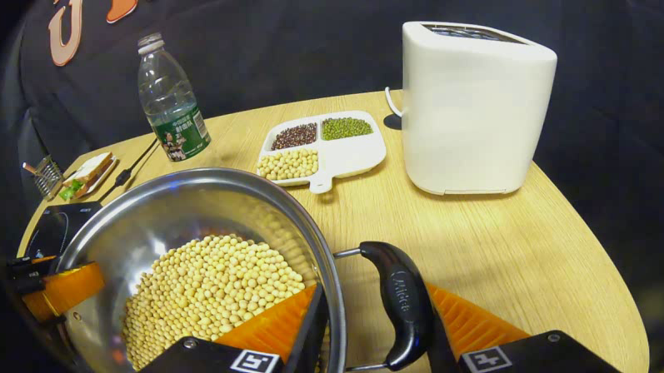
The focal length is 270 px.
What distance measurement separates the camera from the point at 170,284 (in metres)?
0.19

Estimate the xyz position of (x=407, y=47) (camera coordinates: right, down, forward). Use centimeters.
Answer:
(5.8, -12.7, 18.0)

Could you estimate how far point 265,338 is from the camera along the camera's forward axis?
0.294 ft

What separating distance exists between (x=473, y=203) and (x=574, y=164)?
0.50 metres

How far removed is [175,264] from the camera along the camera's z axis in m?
0.21

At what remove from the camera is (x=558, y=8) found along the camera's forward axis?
29.6 centimetres

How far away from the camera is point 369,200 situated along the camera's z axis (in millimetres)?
254

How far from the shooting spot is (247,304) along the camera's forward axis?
0.17 m

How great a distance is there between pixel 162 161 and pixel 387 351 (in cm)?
45.9

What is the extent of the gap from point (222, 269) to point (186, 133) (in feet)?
0.56

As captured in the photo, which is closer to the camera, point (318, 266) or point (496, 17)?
point (318, 266)

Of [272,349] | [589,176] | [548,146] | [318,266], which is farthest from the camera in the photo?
[548,146]

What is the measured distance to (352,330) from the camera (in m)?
0.16

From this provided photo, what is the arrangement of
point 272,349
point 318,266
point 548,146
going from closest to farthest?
point 272,349 → point 318,266 → point 548,146

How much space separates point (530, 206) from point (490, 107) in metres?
0.12

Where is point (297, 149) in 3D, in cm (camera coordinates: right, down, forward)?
(-4.3, -5.0, 32.0)

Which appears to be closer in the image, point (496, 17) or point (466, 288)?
point (466, 288)

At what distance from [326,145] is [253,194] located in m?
0.15

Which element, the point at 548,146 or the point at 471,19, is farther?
the point at 548,146

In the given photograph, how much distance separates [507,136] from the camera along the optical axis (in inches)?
6.71

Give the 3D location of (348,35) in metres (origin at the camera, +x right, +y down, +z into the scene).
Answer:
(0.024, -0.351, 0.467)

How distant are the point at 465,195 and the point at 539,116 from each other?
0.370 ft

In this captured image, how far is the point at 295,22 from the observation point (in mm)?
443
